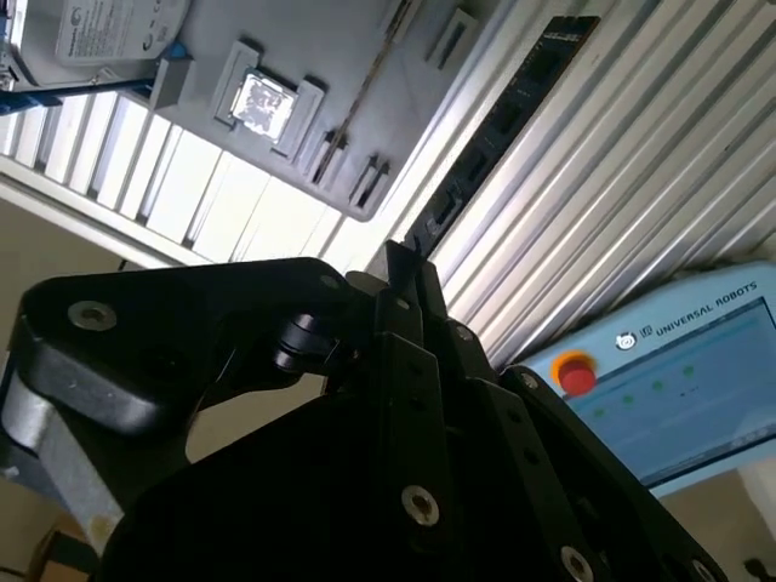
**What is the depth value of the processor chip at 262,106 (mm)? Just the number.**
320

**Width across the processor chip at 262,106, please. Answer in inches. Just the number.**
1.4

